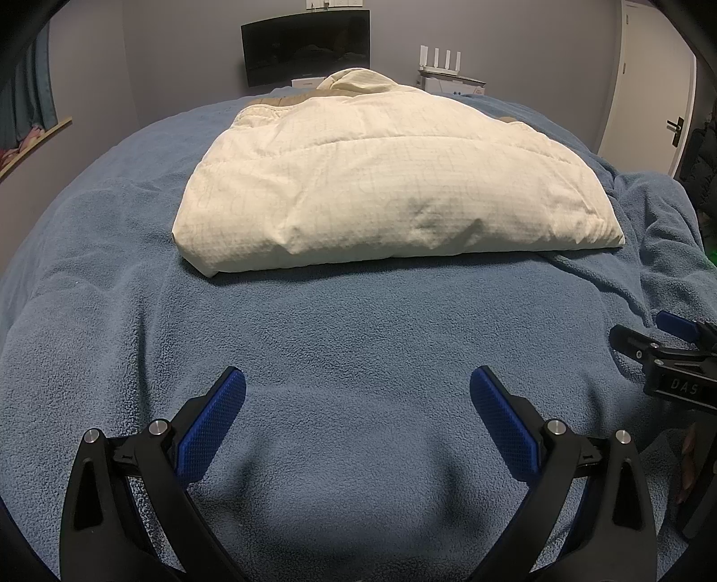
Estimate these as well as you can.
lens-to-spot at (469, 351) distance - 18 cm.
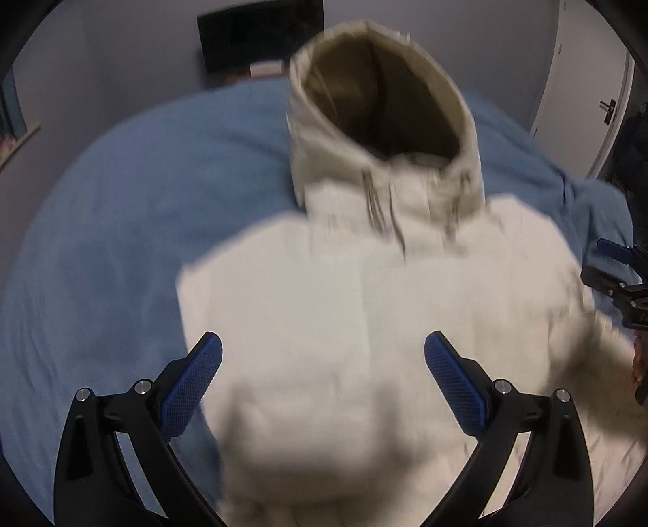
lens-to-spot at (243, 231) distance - 31 cm.
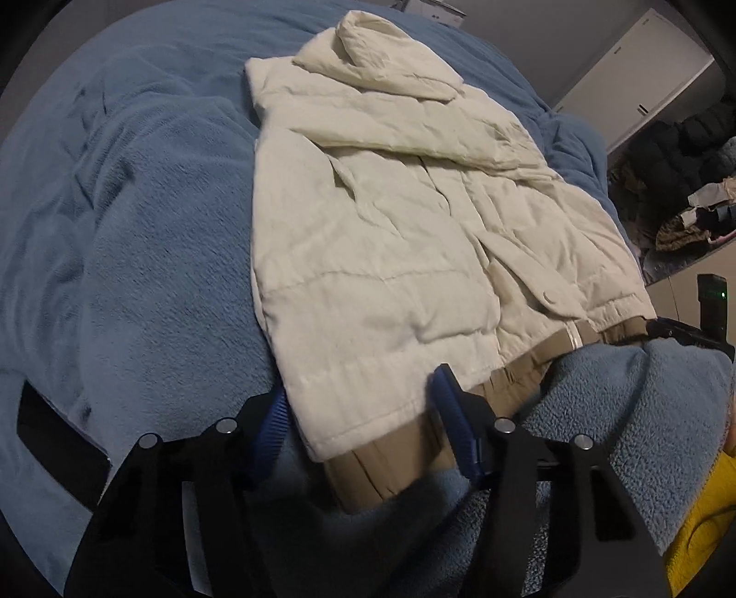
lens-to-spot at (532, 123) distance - 50 cm.
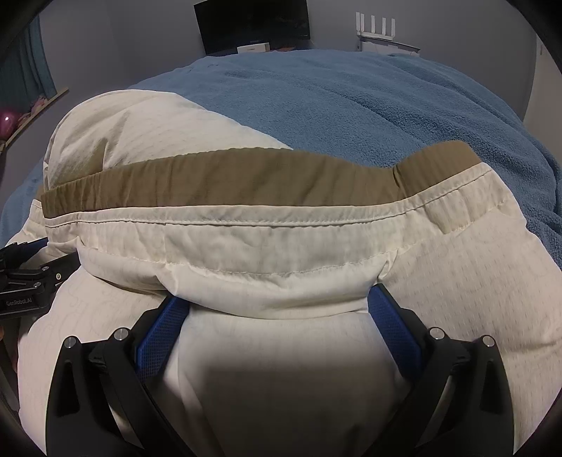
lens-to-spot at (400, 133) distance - 17 cm.
